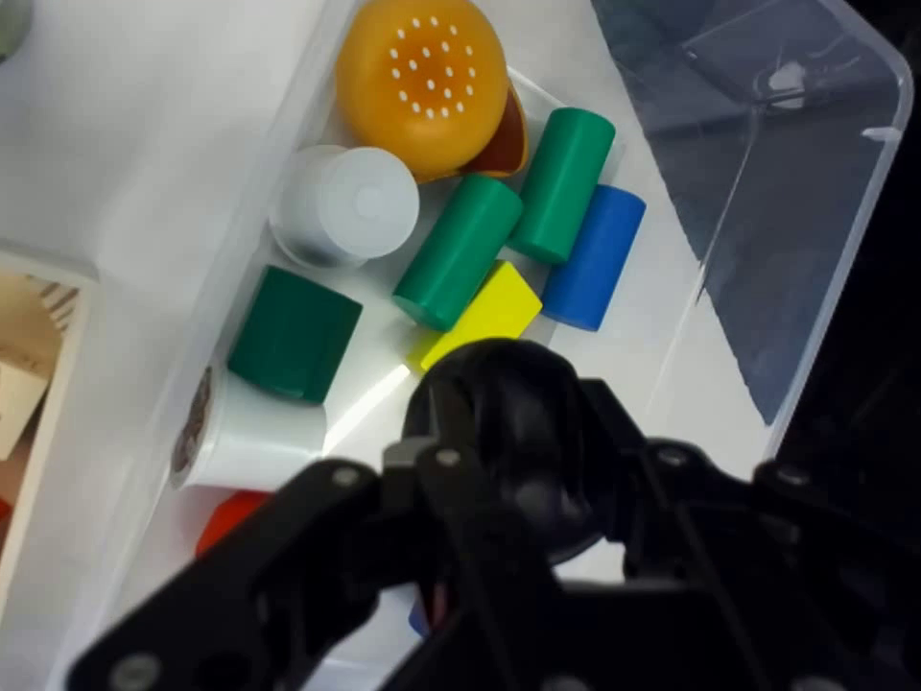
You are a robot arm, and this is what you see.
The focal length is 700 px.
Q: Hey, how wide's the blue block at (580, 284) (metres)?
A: 0.024 metres
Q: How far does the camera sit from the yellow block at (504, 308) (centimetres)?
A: 30.0 centimetres
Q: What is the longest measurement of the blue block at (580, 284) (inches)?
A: 2.5 inches
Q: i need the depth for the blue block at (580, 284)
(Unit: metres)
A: 0.312 metres
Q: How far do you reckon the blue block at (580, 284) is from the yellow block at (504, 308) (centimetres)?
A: 4.0 centimetres
